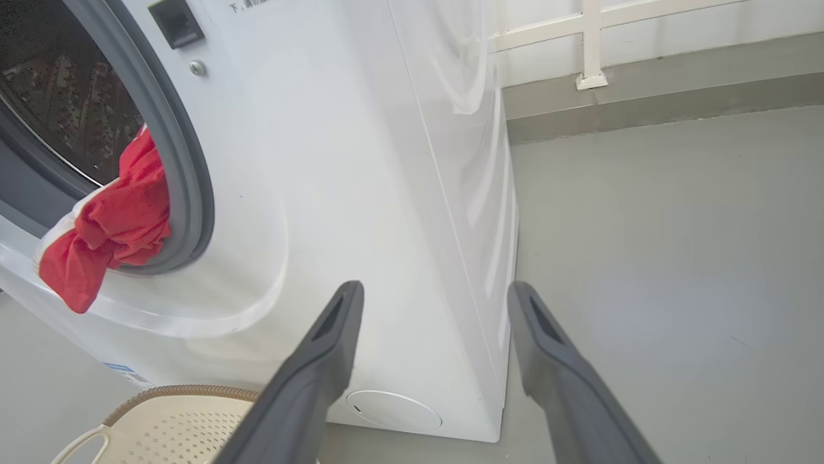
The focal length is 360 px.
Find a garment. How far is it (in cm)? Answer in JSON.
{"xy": [113, 230], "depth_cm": 27.5}
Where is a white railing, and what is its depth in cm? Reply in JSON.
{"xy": [583, 23], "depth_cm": 79.4}
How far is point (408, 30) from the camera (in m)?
0.199
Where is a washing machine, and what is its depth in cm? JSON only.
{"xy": [303, 75], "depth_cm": 16.1}
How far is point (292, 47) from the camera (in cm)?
15.4
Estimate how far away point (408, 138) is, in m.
0.196
